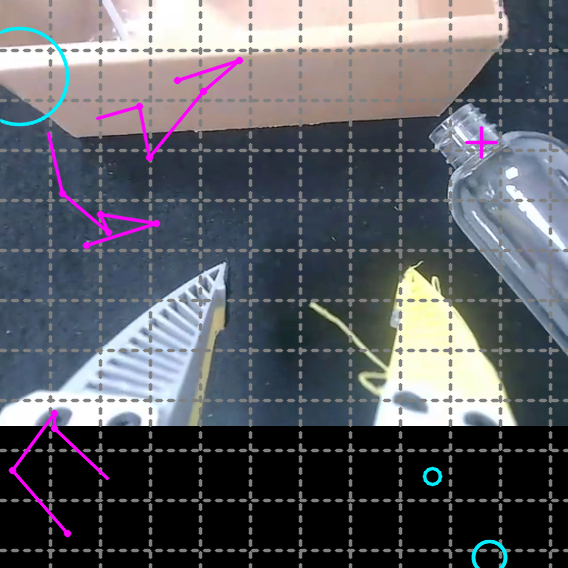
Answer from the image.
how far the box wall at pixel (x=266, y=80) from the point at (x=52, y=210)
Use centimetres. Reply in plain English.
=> The vector from the box wall at pixel (x=266, y=80) to the point at (x=52, y=210) has a length of 10.3 centimeters.
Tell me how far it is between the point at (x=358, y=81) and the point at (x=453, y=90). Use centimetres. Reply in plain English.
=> Measured point to point, the point at (x=358, y=81) and the point at (x=453, y=90) are 3.7 centimeters apart.
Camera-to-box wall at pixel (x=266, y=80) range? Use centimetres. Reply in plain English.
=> Relative to the camera, the box wall at pixel (x=266, y=80) sits at a depth of 13.7 centimeters.
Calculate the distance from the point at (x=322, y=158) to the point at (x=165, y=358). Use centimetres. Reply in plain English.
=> The estimated distance from the point at (x=165, y=358) to the point at (x=322, y=158) is 10.5 centimeters.
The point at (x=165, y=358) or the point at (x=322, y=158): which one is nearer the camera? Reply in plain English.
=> When the point at (x=165, y=358) and the point at (x=322, y=158) are compared by distance to the camera, the closer is the point at (x=165, y=358).
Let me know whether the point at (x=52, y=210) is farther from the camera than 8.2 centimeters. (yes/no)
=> Yes
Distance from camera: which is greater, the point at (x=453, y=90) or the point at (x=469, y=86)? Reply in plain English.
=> Of the point at (x=453, y=90) and the point at (x=469, y=86), the one farther from the camera is the point at (x=469, y=86).
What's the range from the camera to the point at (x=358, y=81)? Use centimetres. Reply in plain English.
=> Judging by eye, the point at (x=358, y=81) is 14.0 centimeters from the camera.
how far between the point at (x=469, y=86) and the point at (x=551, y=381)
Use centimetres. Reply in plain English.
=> The actual distance between the point at (x=469, y=86) and the point at (x=551, y=381) is close to 11.8 centimeters.
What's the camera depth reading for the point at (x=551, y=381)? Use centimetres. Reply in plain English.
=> Looking through the camera, the point at (x=551, y=381) is about 14.2 centimeters away.
